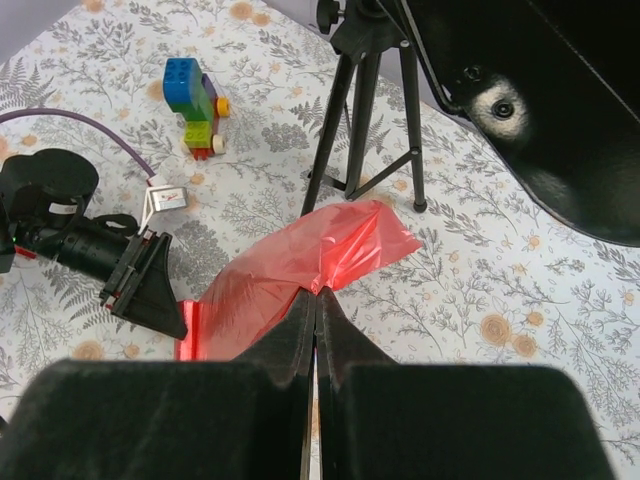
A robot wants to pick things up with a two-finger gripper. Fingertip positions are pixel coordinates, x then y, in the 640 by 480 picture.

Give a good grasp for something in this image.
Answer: [[168, 113], [206, 70]]

